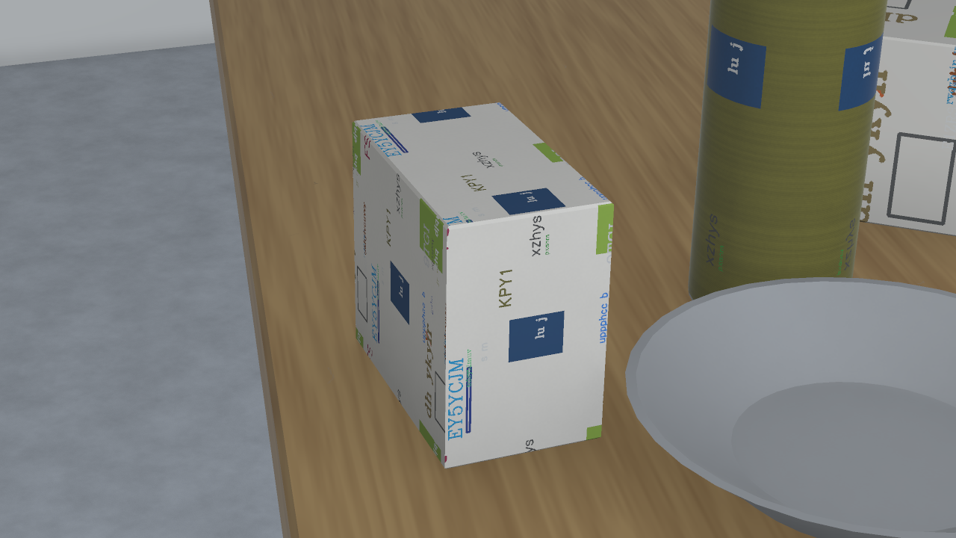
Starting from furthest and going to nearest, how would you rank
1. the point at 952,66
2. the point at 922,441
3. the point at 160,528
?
the point at 160,528 → the point at 952,66 → the point at 922,441

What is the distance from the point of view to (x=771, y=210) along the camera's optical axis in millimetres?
531

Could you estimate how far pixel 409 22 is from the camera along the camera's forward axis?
83.5 cm

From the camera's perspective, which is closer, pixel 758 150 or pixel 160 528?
pixel 758 150

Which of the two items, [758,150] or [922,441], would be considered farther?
[758,150]

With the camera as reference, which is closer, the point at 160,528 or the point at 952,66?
the point at 952,66

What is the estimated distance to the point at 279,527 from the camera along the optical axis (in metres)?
1.776

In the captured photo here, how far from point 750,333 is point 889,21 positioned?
0.158 m

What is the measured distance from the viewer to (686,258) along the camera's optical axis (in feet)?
1.985

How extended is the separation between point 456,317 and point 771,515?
99 millimetres

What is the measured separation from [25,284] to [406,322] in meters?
1.855

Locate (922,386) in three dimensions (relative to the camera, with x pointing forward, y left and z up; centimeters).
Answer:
(51.7, -13.4, -3.5)

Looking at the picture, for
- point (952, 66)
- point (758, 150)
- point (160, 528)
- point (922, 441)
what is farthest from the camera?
point (160, 528)

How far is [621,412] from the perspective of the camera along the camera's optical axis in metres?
0.511

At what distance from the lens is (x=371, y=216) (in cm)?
51.1

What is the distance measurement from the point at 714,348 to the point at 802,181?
0.059 meters

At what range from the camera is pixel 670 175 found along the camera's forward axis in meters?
0.671

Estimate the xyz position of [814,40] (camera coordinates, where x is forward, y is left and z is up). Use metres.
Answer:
(0.506, -0.099, 0.067)

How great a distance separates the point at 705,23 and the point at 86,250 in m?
1.646

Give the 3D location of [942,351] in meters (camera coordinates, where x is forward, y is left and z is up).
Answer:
(0.522, -0.141, -0.025)

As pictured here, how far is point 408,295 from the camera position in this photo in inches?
19.23

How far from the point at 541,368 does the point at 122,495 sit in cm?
141.7

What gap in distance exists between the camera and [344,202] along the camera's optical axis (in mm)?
644
